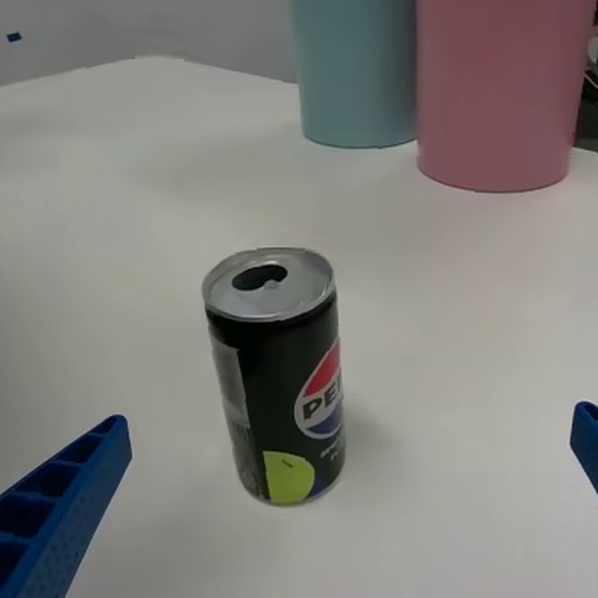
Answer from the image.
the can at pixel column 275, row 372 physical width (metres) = 0.049
